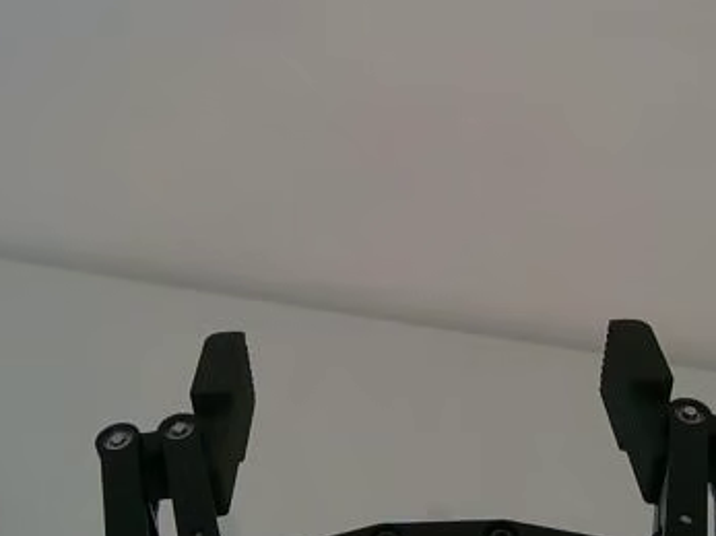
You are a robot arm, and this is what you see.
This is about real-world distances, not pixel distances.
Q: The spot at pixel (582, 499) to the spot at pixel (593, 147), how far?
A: About 6.7 inches.
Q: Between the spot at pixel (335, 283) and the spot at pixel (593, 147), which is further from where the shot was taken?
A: The spot at pixel (335, 283).
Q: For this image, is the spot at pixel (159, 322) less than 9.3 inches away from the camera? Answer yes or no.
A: No.
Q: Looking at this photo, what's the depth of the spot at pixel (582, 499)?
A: About 12.8 inches.
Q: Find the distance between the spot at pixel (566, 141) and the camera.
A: About 15.6 inches.
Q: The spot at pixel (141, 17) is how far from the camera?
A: About 16.8 inches.
